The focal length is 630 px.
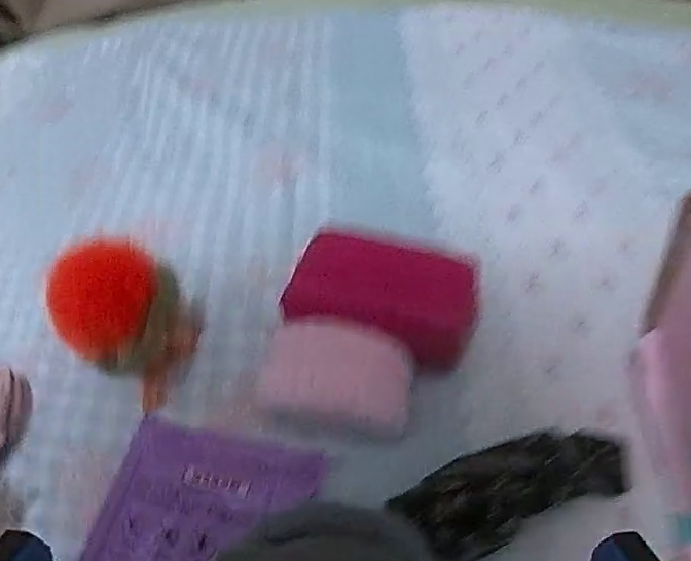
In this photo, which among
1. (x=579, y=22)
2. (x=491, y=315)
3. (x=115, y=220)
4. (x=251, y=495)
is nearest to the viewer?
(x=251, y=495)

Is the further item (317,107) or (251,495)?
(317,107)

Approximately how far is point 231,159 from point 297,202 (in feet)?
0.25

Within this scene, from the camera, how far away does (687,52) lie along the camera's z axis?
555mm

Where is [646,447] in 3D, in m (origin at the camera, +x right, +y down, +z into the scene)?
(0.156, 0.082, 0.292)

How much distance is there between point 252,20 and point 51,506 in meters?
0.54

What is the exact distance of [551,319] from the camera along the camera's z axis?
0.35m

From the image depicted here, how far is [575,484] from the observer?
0.28 m

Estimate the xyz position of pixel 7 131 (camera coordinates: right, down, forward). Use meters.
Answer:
(-0.327, -0.155, 0.546)

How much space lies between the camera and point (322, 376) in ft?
1.03

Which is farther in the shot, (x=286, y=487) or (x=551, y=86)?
(x=551, y=86)

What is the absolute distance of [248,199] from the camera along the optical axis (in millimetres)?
438

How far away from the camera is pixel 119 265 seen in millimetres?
332

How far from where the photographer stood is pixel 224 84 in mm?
549

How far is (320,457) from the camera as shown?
12.02 inches

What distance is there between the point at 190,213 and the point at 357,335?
17.6 centimetres

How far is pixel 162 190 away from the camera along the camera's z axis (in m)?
0.46

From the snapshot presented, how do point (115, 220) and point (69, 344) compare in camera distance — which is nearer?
point (69, 344)

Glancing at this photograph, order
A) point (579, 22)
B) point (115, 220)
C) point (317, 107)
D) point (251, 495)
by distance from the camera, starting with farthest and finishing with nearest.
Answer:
point (579, 22) → point (317, 107) → point (115, 220) → point (251, 495)

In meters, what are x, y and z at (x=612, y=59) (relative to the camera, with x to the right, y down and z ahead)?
(0.255, -0.217, 0.545)

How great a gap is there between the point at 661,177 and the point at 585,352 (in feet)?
0.60

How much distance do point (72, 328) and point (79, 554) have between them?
0.12 metres

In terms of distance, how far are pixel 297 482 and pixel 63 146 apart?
384mm
